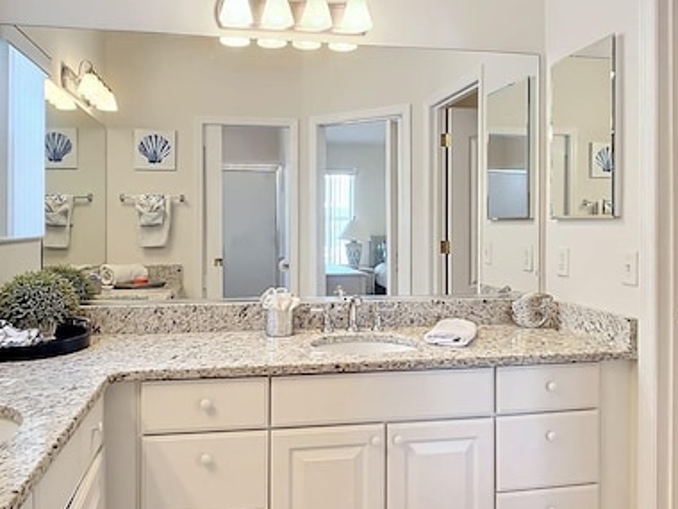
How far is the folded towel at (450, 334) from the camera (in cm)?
206.6
